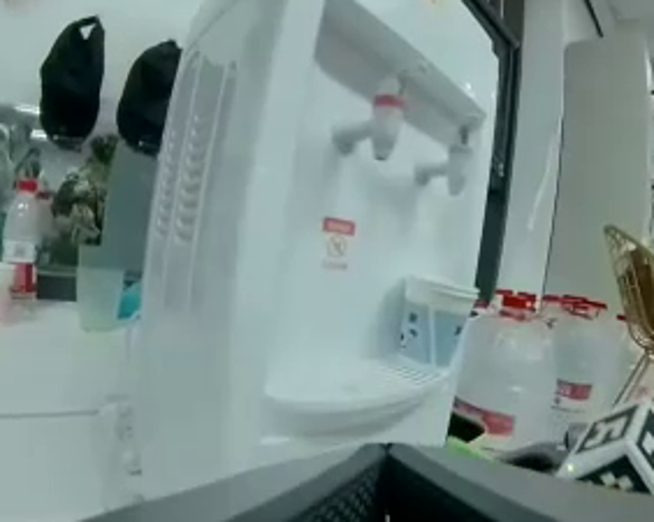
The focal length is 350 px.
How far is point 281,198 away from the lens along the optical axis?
0.722ft

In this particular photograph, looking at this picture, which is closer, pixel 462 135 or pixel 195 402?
pixel 195 402

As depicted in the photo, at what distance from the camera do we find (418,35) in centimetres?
27.1

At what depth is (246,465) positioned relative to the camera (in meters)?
0.22

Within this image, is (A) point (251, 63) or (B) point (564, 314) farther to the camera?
(B) point (564, 314)

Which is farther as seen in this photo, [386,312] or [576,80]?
[576,80]

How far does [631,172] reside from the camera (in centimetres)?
120.5

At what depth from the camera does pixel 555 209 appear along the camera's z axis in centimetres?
147.9

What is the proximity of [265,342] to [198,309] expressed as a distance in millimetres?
64

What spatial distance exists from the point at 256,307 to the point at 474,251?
0.27m

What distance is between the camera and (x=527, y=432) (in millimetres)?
695

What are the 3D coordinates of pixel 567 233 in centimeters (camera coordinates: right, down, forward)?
(112.9, -14.3, 142.1)

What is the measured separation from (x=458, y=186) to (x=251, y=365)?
245 mm

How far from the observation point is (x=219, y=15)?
0.31 metres

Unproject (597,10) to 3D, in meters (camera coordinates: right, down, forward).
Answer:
(2.050, -2.060, 1.951)

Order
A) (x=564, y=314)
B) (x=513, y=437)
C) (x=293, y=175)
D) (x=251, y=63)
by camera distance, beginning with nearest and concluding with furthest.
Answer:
1. (x=251, y=63)
2. (x=293, y=175)
3. (x=513, y=437)
4. (x=564, y=314)

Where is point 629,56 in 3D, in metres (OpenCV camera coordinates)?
(1.444, -1.050, 1.208)

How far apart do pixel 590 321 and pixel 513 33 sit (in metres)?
1.70

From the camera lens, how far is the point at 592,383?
908mm

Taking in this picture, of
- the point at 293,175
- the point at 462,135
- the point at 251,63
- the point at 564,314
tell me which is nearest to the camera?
the point at 251,63

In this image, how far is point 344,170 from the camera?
0.945ft

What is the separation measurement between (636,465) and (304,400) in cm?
24.2

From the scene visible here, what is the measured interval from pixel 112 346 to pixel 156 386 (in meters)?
0.22
